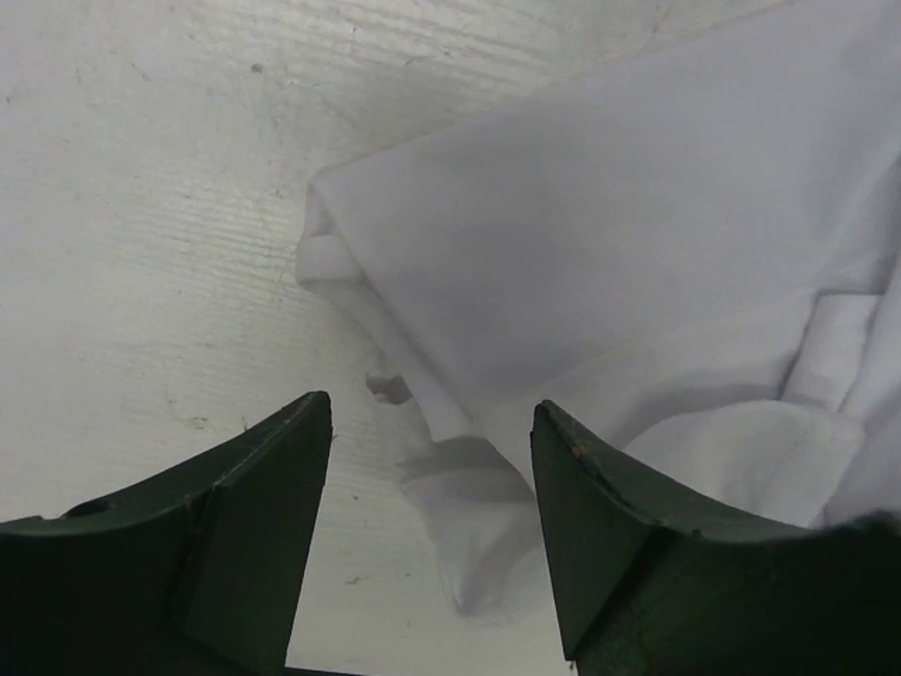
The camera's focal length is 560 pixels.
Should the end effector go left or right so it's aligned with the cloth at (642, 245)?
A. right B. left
A
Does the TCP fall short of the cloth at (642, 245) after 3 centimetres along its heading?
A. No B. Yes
B
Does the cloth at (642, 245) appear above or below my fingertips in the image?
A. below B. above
B
